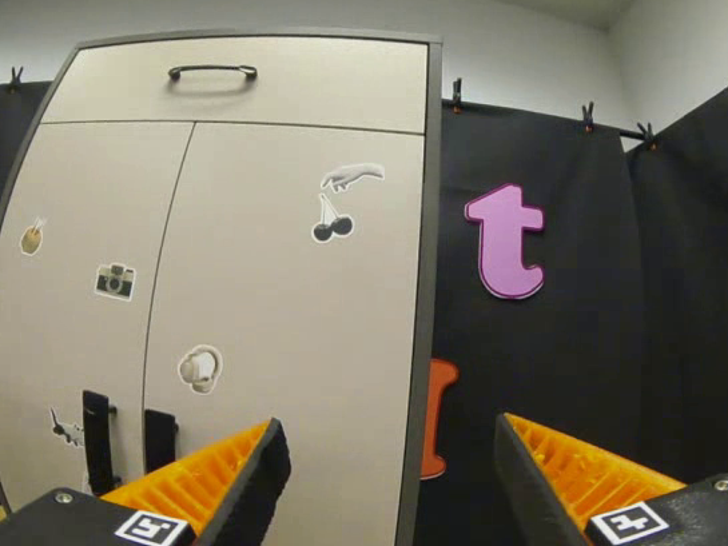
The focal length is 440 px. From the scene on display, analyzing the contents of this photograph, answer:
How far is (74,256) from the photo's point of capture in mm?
401

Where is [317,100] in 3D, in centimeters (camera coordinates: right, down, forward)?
(-5.5, -21.8, 44.3)

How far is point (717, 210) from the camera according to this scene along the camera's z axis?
2.152 feet

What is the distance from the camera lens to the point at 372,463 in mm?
362

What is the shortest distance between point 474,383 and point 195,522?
38.07 inches

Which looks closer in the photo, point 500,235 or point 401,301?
point 401,301

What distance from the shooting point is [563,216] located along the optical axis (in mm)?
1047

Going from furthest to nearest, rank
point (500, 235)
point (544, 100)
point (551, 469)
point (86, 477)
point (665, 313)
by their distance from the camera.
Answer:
1. point (544, 100)
2. point (500, 235)
3. point (665, 313)
4. point (86, 477)
5. point (551, 469)

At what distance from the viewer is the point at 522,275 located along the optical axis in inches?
39.30

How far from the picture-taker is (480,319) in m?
1.00

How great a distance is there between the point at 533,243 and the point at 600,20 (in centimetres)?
148.3

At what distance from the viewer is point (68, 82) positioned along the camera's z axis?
44.1 centimetres

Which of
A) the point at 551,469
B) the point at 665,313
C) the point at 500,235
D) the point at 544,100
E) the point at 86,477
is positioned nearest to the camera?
the point at 551,469

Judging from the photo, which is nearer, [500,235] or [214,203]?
[214,203]

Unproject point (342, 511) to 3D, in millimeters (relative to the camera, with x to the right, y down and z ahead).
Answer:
(-24, 262, 352)

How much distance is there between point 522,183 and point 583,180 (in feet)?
0.62

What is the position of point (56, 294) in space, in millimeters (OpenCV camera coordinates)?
(-345, 39, 392)

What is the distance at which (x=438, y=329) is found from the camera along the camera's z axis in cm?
99.7

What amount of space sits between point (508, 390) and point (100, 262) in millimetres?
905

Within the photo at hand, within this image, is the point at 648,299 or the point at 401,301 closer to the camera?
the point at 401,301

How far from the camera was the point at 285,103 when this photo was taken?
0.44 metres

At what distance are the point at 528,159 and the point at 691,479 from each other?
40.34 inches

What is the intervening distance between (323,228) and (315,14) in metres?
1.48
